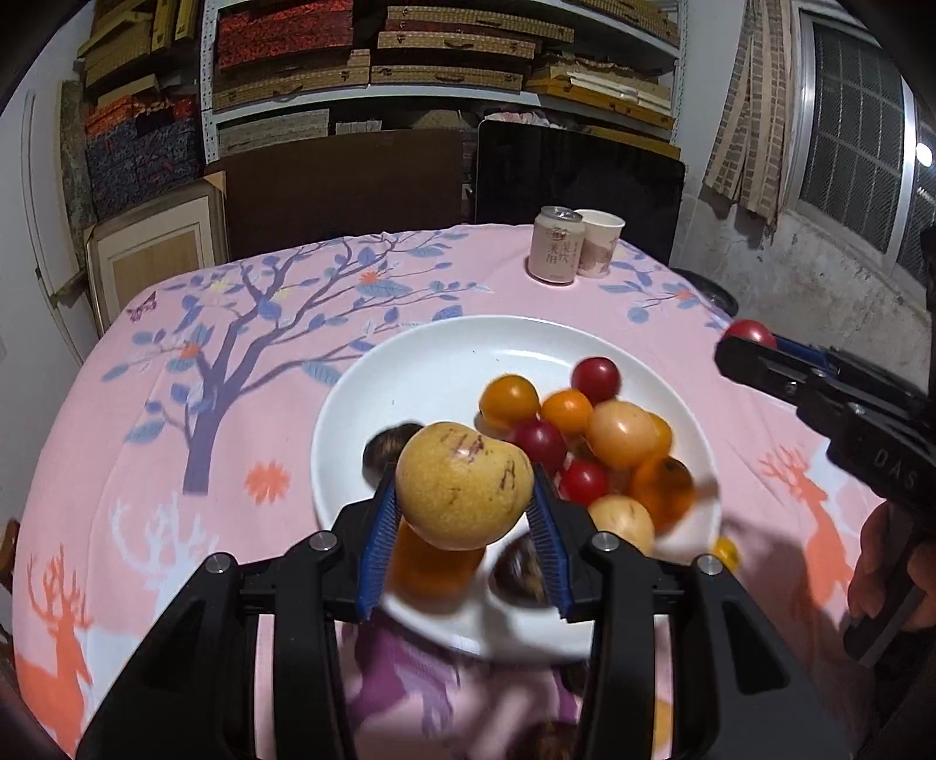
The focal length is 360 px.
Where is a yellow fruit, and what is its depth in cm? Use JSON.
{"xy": [463, 484], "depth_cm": 9.0}
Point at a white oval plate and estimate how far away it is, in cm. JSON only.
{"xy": [430, 373], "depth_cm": 27.6}
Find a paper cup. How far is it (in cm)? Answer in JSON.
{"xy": [602, 228], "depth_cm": 40.5}
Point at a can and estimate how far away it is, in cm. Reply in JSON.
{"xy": [557, 228], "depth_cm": 38.8}
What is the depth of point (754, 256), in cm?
106.6
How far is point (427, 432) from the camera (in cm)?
10.4
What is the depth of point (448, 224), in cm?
121.1
